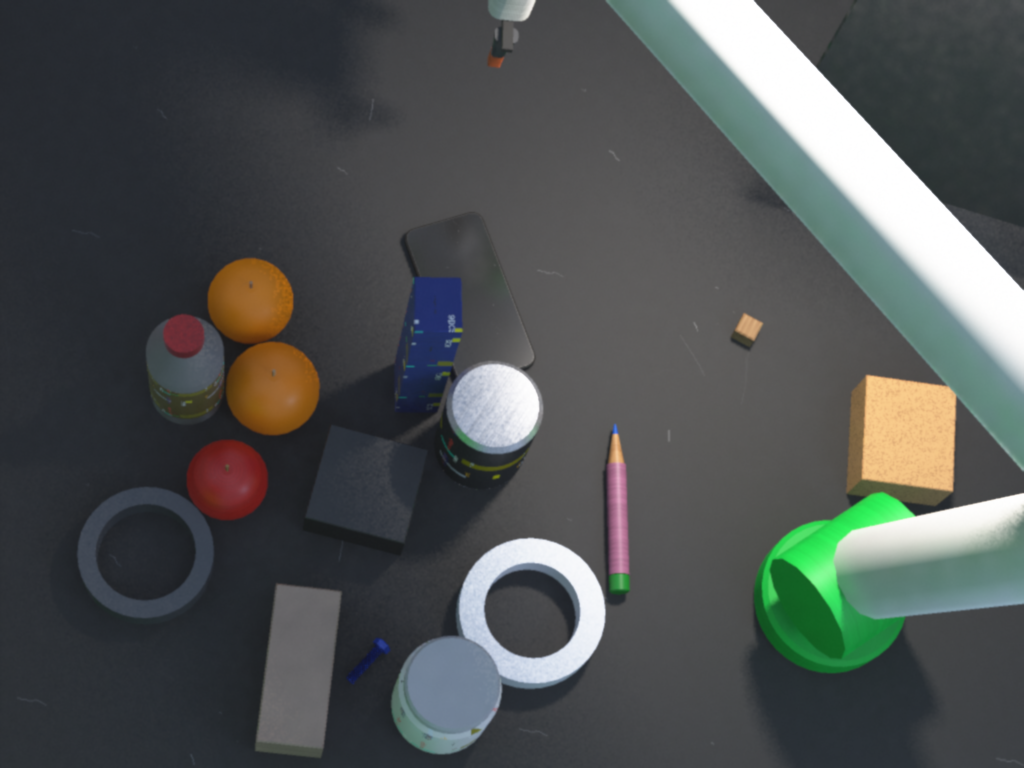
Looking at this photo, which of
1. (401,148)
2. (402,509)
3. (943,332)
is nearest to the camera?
(943,332)

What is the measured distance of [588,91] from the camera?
179.3 centimetres

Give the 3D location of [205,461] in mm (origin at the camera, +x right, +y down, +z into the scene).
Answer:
(-235, 59, 1593)

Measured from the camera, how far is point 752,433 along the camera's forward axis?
5.622ft

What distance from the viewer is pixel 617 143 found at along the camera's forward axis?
1.781 metres

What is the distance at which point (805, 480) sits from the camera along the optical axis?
1706 mm

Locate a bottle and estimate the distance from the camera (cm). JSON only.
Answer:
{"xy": [185, 369], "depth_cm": 155.5}

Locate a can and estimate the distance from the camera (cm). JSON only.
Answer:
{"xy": [487, 424], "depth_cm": 157.1}

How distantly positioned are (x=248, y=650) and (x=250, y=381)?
0.681ft

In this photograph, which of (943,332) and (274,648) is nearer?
(943,332)

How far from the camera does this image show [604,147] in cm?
177.8

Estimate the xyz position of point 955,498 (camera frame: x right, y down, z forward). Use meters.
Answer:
(0.366, 0.095, 1.718)

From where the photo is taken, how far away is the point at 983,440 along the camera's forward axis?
173.8 cm

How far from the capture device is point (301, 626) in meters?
1.566

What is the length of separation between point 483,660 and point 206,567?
0.765 feet

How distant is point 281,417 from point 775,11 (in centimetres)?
59.1

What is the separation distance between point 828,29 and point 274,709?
77.9 cm

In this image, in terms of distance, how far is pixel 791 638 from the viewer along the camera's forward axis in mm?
1626

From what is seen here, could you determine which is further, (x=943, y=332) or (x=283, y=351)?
(x=283, y=351)
